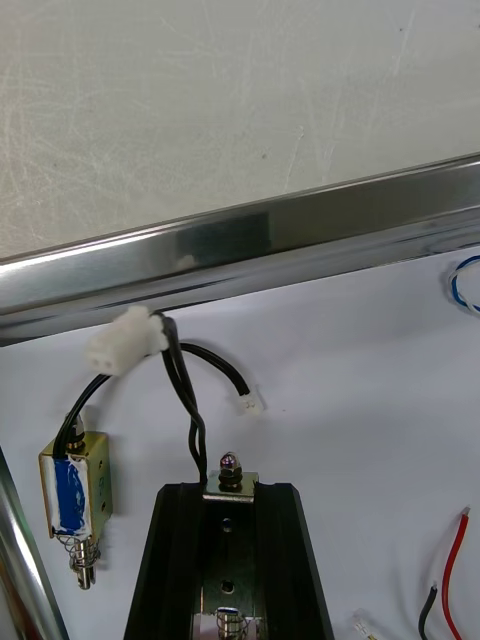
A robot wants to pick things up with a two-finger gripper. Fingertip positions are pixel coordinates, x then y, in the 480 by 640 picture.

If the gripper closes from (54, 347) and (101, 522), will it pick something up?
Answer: No

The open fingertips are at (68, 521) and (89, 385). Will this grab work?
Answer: No

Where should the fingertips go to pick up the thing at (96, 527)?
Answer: [[12, 457], [147, 470]]

